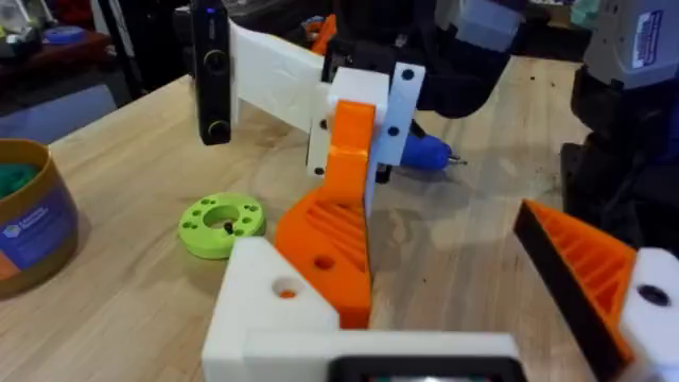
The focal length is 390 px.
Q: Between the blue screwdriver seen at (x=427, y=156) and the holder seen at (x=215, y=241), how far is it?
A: Taking depth into account, the holder seen at (x=215, y=241) and the blue screwdriver seen at (x=427, y=156) are 26.7 centimetres apart.
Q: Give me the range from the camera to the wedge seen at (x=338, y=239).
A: The estimated depth of the wedge seen at (x=338, y=239) from the camera is 16.5 centimetres.
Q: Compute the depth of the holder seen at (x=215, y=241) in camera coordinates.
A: The range from the camera to the holder seen at (x=215, y=241) is 37.8 centimetres.
